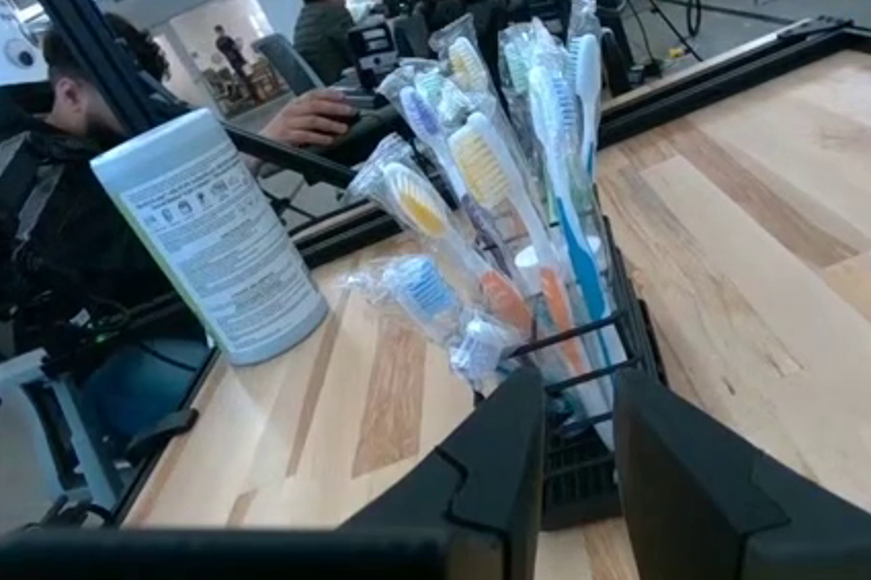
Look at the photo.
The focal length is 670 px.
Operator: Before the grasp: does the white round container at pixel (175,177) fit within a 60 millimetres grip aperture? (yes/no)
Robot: no
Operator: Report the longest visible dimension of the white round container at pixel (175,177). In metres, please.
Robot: 0.212 metres
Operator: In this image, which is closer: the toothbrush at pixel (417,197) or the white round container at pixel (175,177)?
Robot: the toothbrush
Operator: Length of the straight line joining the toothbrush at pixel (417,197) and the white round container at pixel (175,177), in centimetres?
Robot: 38.8 centimetres
